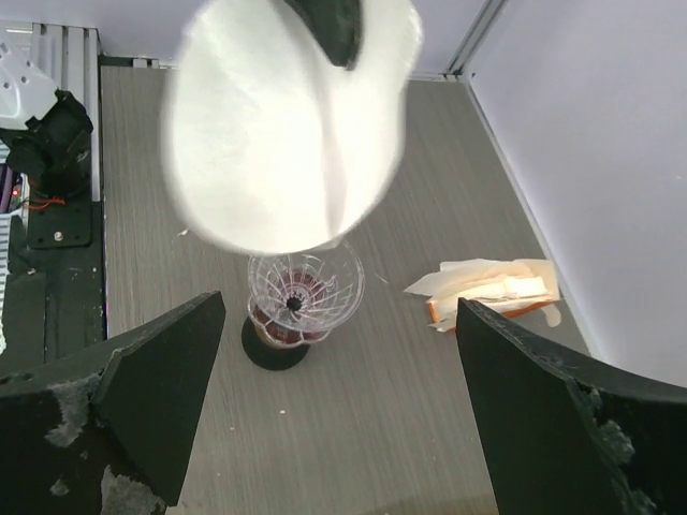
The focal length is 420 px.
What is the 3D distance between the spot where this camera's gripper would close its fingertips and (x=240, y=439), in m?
0.412

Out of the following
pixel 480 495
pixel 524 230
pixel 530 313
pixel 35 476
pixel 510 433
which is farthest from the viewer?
pixel 524 230

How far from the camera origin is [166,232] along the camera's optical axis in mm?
579

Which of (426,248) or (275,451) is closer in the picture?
(275,451)

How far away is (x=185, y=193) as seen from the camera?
111mm

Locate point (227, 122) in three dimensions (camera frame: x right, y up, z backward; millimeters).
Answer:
(-37, 42, -131)

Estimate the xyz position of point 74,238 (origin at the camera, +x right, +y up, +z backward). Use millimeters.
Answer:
(-345, 23, -531)

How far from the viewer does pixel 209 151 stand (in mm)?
123

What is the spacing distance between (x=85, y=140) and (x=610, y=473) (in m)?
0.579

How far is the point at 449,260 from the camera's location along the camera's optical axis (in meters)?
0.691

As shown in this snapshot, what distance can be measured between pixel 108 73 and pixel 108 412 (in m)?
0.755

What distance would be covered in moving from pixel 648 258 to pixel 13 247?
86.5 cm

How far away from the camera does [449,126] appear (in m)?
0.839

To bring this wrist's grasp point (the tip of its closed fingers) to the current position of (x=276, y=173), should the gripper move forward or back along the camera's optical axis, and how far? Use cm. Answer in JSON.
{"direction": "back", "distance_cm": 2.2}

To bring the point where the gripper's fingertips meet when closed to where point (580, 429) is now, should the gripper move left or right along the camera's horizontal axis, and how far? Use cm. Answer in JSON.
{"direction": "right", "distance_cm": 4.4}

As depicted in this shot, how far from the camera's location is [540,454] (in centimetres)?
8.7

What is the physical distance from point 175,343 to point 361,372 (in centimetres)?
47.9

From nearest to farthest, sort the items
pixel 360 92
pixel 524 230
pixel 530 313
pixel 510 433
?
pixel 510 433, pixel 360 92, pixel 530 313, pixel 524 230

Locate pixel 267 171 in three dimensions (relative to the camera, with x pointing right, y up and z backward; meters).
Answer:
(-0.023, 0.026, -0.128)

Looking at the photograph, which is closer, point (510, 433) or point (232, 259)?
point (510, 433)

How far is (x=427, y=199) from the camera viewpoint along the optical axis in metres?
0.737

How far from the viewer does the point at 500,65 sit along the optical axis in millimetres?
845

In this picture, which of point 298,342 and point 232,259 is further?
point 232,259

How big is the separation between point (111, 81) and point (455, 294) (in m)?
0.633

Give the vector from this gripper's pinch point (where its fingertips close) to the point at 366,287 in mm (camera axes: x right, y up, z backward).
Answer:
(35, -27, -478)

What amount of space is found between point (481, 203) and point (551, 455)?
2.399 feet

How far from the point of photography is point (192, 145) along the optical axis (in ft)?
0.395
